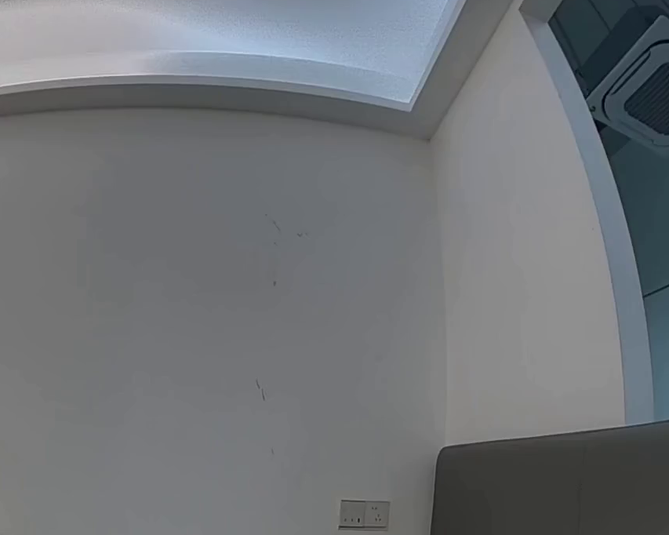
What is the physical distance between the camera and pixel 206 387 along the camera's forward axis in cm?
140.8

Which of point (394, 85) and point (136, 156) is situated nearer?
point (136, 156)

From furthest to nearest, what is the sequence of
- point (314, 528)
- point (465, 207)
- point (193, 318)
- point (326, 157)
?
point (326, 157), point (465, 207), point (193, 318), point (314, 528)

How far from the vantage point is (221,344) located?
1481mm

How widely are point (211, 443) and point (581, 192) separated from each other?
4.354 ft

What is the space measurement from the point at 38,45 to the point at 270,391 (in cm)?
193.4

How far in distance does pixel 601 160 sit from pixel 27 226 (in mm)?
1958

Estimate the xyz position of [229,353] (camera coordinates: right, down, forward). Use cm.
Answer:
(-35.8, 29.0, 147.5)

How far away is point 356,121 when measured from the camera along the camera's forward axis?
2.02m

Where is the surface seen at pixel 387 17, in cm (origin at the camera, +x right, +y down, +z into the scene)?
(27.9, -111.8, 183.9)

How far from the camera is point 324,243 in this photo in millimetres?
1736

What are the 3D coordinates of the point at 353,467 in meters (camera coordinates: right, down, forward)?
(0.082, 0.665, 1.409)

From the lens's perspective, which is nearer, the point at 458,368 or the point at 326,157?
the point at 458,368

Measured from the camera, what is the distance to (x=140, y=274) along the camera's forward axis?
4.991ft

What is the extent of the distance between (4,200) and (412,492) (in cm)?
199.5

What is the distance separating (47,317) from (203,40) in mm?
1412

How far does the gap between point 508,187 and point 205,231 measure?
3.534ft

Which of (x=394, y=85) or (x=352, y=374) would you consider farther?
(x=394, y=85)

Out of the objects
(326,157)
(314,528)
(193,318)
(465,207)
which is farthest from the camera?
(326,157)

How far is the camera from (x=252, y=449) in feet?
4.45

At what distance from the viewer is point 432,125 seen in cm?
202.4

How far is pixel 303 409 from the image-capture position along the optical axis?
145.2 cm

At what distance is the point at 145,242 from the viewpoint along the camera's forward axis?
62.17 inches
